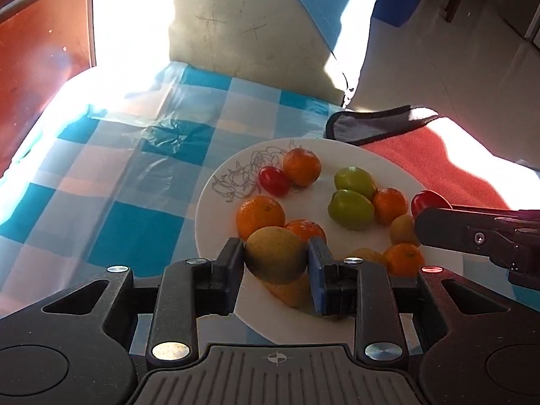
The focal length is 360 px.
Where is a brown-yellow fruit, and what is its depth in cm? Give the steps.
Location: (276, 255)
Opposite edges: (275, 226), (275, 284)
Size in the image = 284 - 226 = 58 px
Real size ≈ 2.4 cm
Distance from the camera = focal length × real size / size in the image = 360 × 2.4 / 58 = 14.9 cm
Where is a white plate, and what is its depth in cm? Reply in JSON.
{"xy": [233, 183], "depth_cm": 27.6}
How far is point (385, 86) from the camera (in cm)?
119.7
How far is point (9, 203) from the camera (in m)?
0.227
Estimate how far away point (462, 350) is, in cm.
5.5
